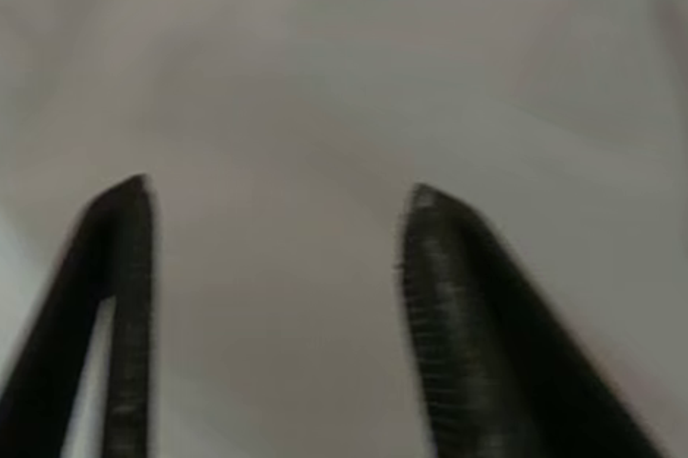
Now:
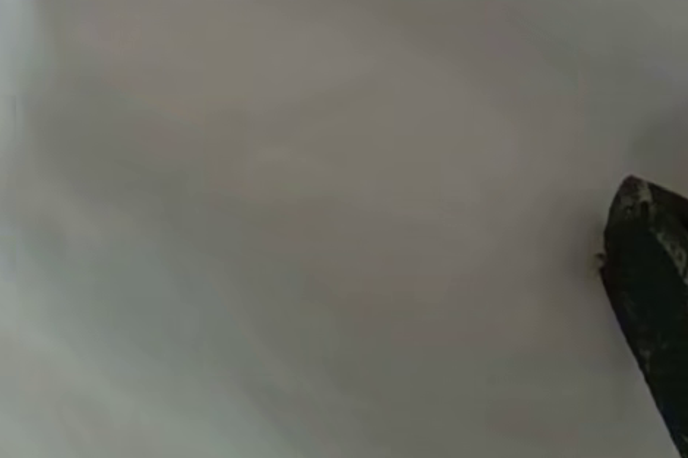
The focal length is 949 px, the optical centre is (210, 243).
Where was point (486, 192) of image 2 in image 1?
[345, 282]
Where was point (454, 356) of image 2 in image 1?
[339, 421]
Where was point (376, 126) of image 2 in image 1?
[251, 235]
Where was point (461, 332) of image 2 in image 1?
[342, 400]
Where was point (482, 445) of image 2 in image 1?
out of view
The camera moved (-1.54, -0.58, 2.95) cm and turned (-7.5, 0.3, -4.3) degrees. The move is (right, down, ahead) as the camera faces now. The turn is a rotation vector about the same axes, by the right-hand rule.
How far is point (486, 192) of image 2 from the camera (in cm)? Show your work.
Same point in image 1: (345, 282)
Lens distortion: small
With the camera's turn undone = (345, 282) rotated by (7.5, -0.3, 4.3) degrees = (342, 168)
Parallax in x = 342 - 486 = -144 px
Pixels from centre = 342 - 210 = 132 px
Depth = (focal length · move right - pixels from centre · move ahead) / parallax = (949 · (-1.54) - 132 · 2.95) / (-144) = (-1461.46 - 389.4) / (-144) = -1850.86 / (-144) = 12.9 cm
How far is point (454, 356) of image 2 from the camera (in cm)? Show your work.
Same point in image 1: (339, 421)
Lens distortion: small
With the camera's turn undone = (339, 421) rotated by (7.5, -0.3, 4.3) degrees = (323, 304)
Parallax in x = 323 - 454 = -131 px
Pixels from centre = 323 - 210 = 113 px
Depth = (focal length · move right - pixels from centre · move ahead) / parallax = (949 · (-1.54) - 113 · 2.95) / (-131) = (-1461.46 - 333.35) / (-131) = -1794.81 / (-131) = 13.7 cm
